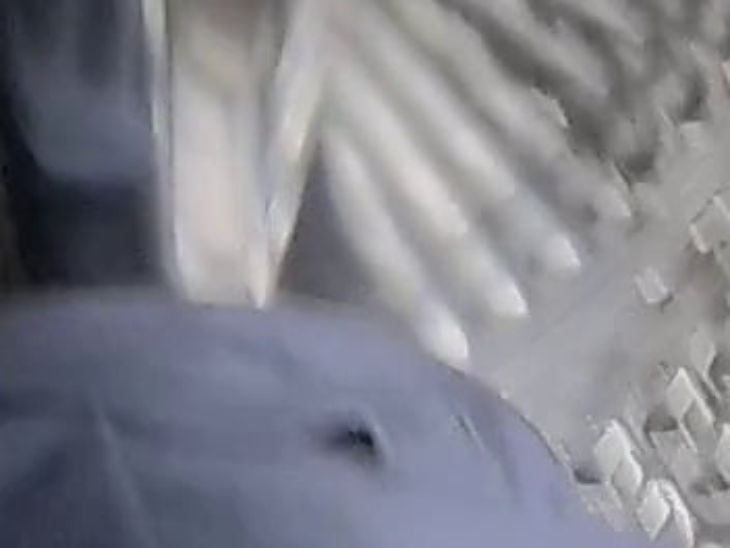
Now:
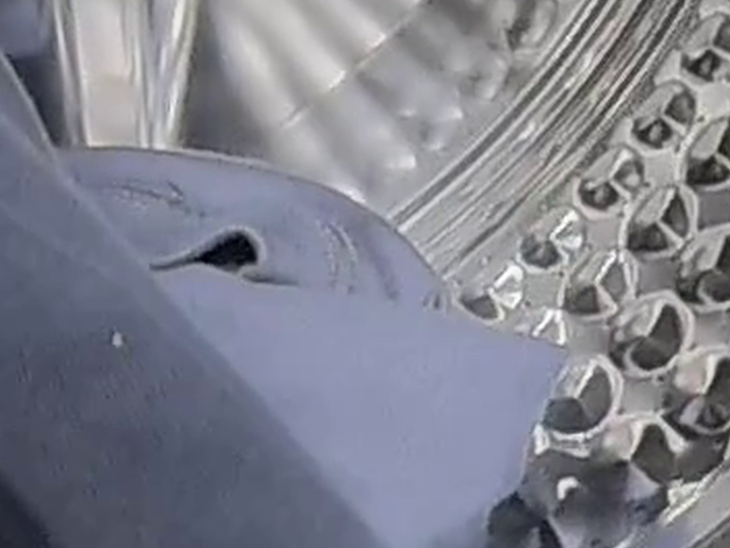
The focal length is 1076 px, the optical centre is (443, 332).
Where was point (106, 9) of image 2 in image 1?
[212, 116]
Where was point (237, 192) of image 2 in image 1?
[350, 359]
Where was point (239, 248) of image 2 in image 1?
[358, 437]
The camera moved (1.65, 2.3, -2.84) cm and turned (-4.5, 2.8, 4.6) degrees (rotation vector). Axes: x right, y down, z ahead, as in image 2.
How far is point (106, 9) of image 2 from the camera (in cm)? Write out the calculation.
Same point in image 1: (212, 116)
Lens distortion: too large to triangulate
Depth ≈ 27.6 cm
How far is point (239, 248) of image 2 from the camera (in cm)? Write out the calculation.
Same point in image 1: (358, 437)
Lens distortion: small
With the camera's turn undone = (358, 437) rotated by (4.5, -2.8, -4.6) degrees = (311, 361)
Disparity in y = 361 - 248 = 113 px
Pixels from centre = 361 - 332 = 29 px
Depth = (focal length · move down - pixels from centre · move ahead) / disparity = (1076 · 2.3 - 29 · (-2.84)) / 113 = (2474.8 - (-82.36)) / 113 = 2557.16 / 113 = 22.6 cm
